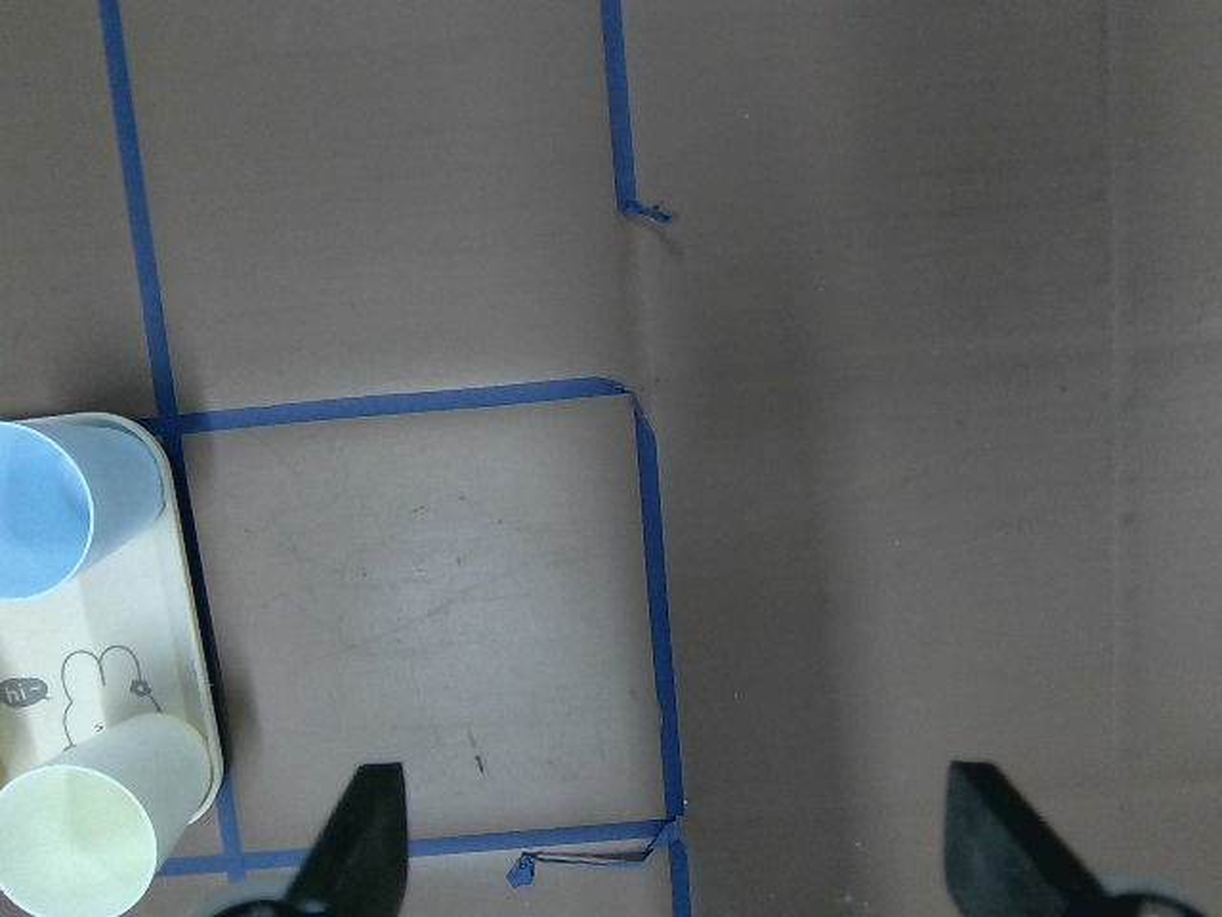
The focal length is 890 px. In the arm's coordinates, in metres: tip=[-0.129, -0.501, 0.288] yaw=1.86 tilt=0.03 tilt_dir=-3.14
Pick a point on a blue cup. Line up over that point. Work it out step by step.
Blue cup: at (39, 526)
Going straight down, the gripper lands at: (639, 527)
Gap right in the image ≈ -0.291 m
Gap up in the image ≈ 0.009 m
Image right, in the arm's axes = (cos(yaw), sin(yaw)) = (cos(1.86), sin(1.86)) = (-0.285, 0.958)
Image up, in the arm's axes = (-sin(yaw), cos(yaw)) = (-0.958, -0.285)
Move = gap right * image right + gap up * image up = -0.291 * (-0.285, 0.958) + 0.009 * (-0.958, -0.285) = (0.074, -0.281) m
New position = tip + move = (-0.129, -0.501) + (0.074, -0.281) = (-0.055, -0.782) m
Distance to move = sqrt(0.074^2 + (-0.281)^2) = 0.291 m
Lined up to begin with (within 0.02 m)? 0.291 >= 0.02, so no
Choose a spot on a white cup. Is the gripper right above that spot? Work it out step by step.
White cup: at (94, 831)
Going straight down, the gripper lands at: (639, 527)
Gap right in the image ≈ -0.279 m
Gap up in the image ≈ -0.148 m
Image right, in the arm's axes = (cos(yaw), sin(yaw)) = (cos(1.86), sin(1.86)) = (-0.285, 0.958)
Image up, in the arm's axes = (-sin(yaw), cos(yaw)) = (-0.958, -0.285)
Move = gap right * image right + gap up * image up = -0.279 * (-0.285, 0.958) + (-0.148) * (-0.958, -0.285) = (0.221, -0.225) m
New position = tip + move = (-0.129, -0.501) + (0.221, -0.225) = (0.092, -0.726) m
Distance to move = sqrt(0.221^2 + (-0.225)^2) = 0.315 m
Lined up (within 0.02 m)? 0.315 >= 0.02, so no
